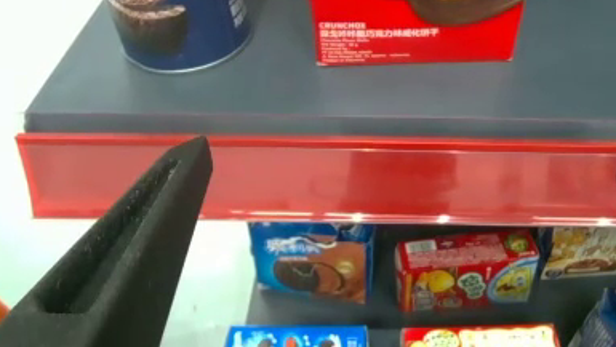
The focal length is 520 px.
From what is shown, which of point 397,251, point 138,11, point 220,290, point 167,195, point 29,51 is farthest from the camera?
point 29,51

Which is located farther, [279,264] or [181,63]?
[279,264]

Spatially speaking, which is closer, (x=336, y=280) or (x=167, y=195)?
(x=167, y=195)

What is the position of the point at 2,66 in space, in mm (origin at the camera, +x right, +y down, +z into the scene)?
(-1082, -381, 2023)

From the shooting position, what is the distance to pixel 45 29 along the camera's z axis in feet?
7.044

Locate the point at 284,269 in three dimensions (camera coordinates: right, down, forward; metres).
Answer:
(-0.026, 0.111, 0.610)

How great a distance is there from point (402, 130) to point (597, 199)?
0.093 meters

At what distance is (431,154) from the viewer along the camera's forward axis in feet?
0.730

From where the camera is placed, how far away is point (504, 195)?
8.94 inches

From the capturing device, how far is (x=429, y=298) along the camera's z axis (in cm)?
57.7

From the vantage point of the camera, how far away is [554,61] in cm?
24.5

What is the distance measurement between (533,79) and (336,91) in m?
0.093

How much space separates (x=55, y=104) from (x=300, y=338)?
13.01 inches

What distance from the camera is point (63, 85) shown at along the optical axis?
268 millimetres

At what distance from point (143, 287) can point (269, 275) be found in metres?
0.536

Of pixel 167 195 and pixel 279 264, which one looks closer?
pixel 167 195

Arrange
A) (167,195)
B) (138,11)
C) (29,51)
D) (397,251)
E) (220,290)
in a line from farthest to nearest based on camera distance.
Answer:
(29,51) → (220,290) → (397,251) → (138,11) → (167,195)

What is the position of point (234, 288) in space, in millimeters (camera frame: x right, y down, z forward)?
(-174, 280, 1296)

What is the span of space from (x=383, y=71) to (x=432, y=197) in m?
0.066

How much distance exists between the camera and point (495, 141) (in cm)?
22.0

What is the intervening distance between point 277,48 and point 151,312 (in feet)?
0.636

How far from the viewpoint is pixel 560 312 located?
0.570 meters

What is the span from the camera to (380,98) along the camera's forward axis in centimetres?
23.9
